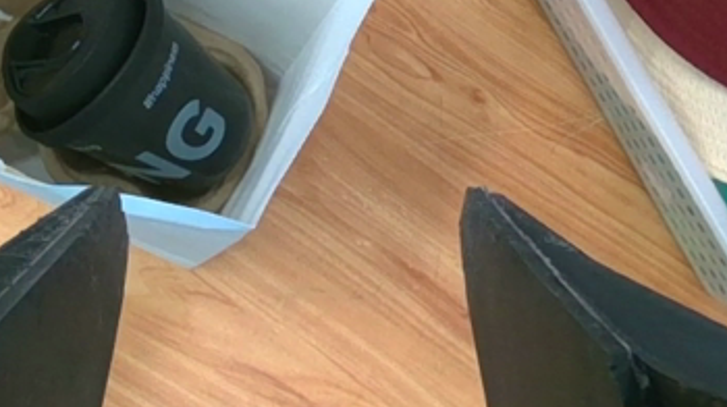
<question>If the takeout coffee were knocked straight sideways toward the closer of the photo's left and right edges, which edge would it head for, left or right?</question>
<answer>left</answer>
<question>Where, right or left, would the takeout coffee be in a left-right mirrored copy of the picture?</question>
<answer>right</answer>
